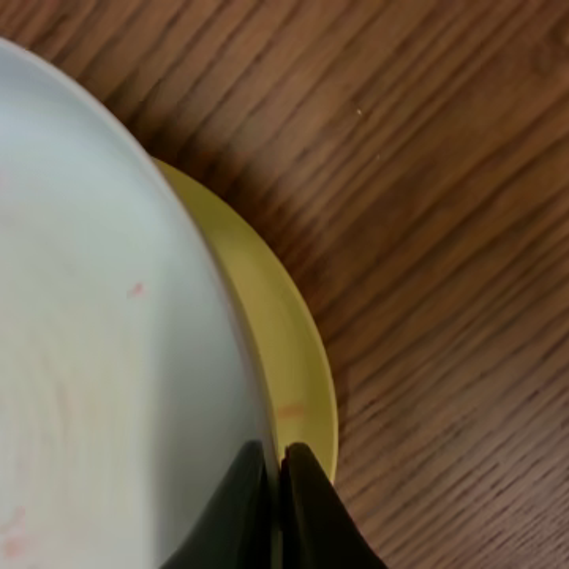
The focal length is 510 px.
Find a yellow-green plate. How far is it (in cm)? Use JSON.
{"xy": [283, 329], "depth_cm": 16.3}
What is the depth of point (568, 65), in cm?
14.6
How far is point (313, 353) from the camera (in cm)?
16.6
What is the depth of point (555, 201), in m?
0.15
